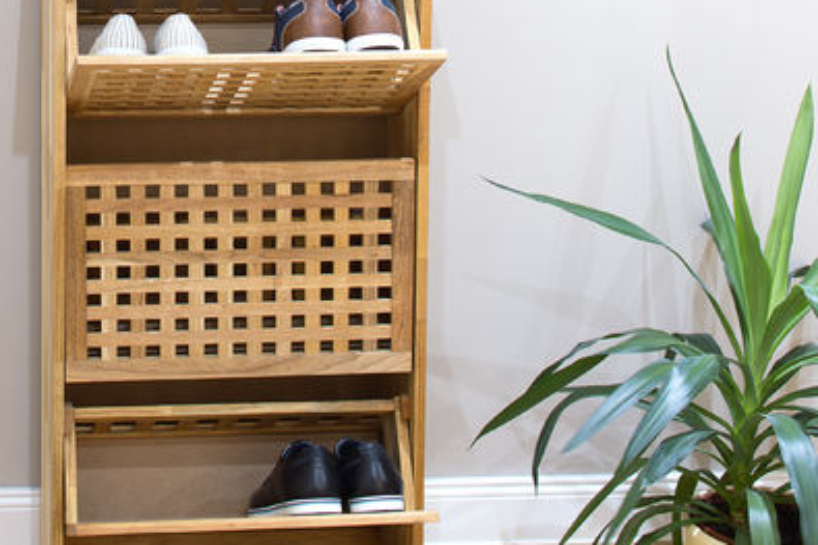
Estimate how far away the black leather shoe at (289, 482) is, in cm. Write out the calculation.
Edges: (248, 502), (342, 502)
True span across the view ≈ 14.9 cm
Span in the image = 342 − 248 = 94 px
Focal length ≈ 1440 px
Depth = focal length × true span ÷ span in the image = 1440 × 14.9 ÷ 94 = 228.3 cm
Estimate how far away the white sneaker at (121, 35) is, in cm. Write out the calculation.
Edges: (89, 49), (147, 49)
True span across the view ≈ 8.2 cm
Span in the image = 147 − 89 = 58 px
Depth = focal length × true span ÷ span in the image = 1440 × 8.2 ÷ 58 = 203.6 cm
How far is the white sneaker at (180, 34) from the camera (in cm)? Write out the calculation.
Edges: (153, 45), (208, 46)
True span across the view ≈ 7.8 cm
Span in the image = √((208 − 153)² + (46 − 45)²) = 55 px
Depth = focal length × true span ÷ span in the image = 1440 × 7.8 ÷ 55 = 204.2 cm
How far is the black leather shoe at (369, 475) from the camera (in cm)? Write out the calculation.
Edges: (369, 440), (369, 513)
True span across the view ≈ 11.3 cm
Span in the image = 513 − 440 = 73 px
Depth = focal length × true span ÷ span in the image = 1440 × 11.3 ÷ 73 = 222.9 cm
